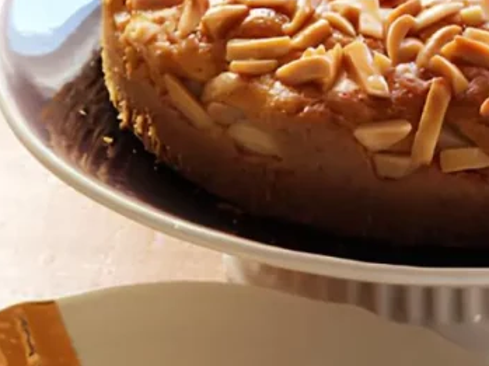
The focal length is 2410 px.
- Longest side of the sliced almond topping at pixel (430, 122) — how long? Roughly is fine.
- 2 centimetres.
- please estimate depth for the sliced almond topping at pixel (430, 122)
A) 84 centimetres B) 56 centimetres C) 38 centimetres D) 124 centimetres
- B
